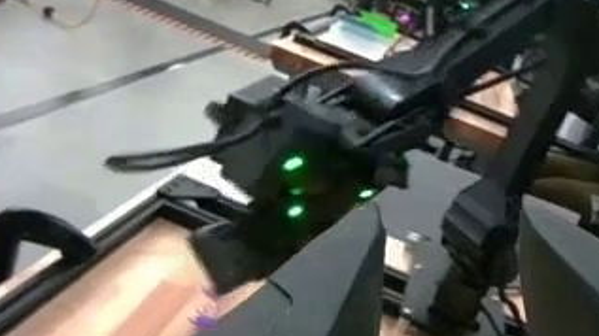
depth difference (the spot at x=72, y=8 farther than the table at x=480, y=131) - 2.73 m.
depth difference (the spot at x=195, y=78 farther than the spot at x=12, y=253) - 3.27 m.
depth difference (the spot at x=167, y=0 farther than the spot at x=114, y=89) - 1.81 m.
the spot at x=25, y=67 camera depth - 3.28 m.
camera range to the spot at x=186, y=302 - 0.63 m.
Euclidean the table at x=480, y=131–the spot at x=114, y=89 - 2.31 m.
